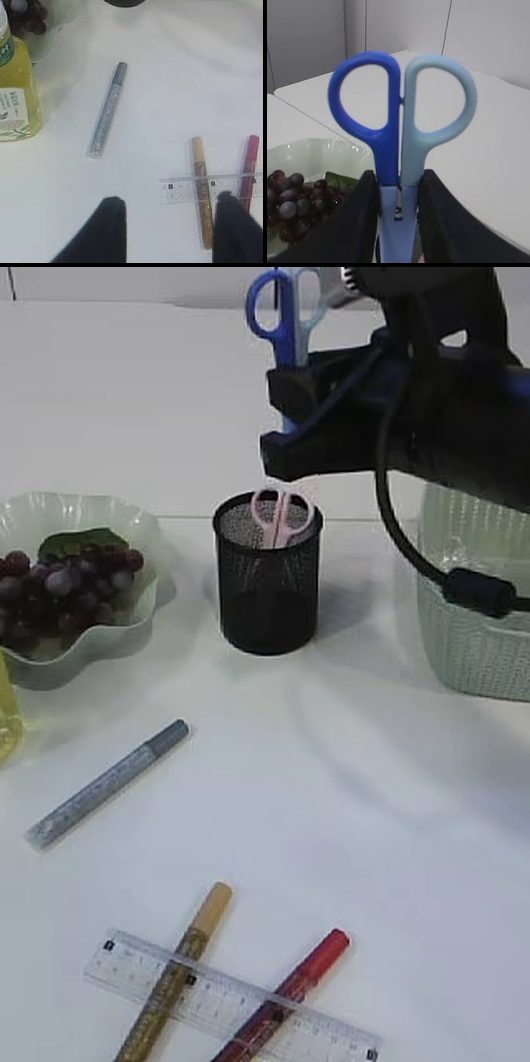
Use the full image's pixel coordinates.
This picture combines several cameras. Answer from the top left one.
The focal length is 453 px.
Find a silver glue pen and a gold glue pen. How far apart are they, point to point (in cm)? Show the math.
Silver glue pen: pixel (108, 110), depth: about 54.0 cm
Gold glue pen: pixel (198, 161), depth: about 53.1 cm
Difference in the image plane: about 12.3 cm
Depth difference = 54.0 - 53.1 = 0.9 cm
Straight-line distance = sqrt(difference in the image plane^2 + depth difference^2) = sqrt(12.3^2 + 0.9^2) = 12.3 cm
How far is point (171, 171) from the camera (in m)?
0.531
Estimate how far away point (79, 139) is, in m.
0.530
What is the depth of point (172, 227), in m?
0.503
